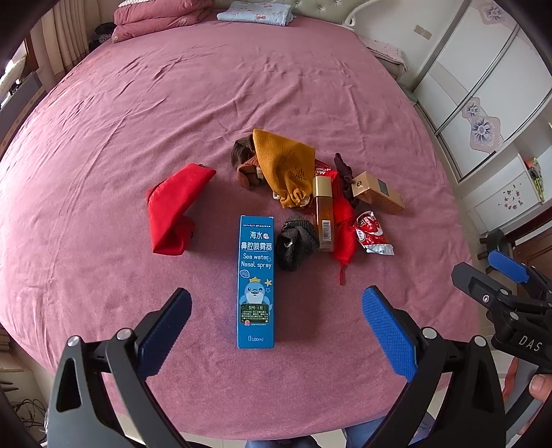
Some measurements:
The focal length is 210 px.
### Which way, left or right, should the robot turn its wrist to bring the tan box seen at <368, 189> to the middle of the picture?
right

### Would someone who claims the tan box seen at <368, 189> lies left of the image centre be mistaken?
yes

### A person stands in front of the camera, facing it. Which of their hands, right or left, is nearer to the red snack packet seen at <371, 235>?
left

